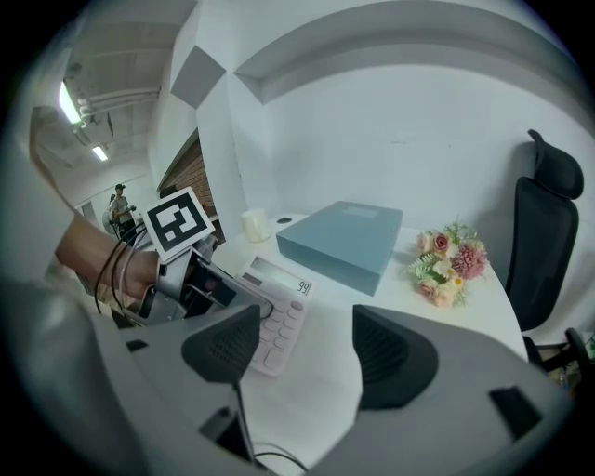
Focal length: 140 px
Tell which is farther away: the surface at (429,235) or the surface at (233,325).
surface at (429,235)

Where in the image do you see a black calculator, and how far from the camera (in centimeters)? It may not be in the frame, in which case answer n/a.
n/a

Locate a calculator and estimate the distance from the camera (centimeters). It may not be in the frame, in which case answer n/a.
(276,312), 17cm

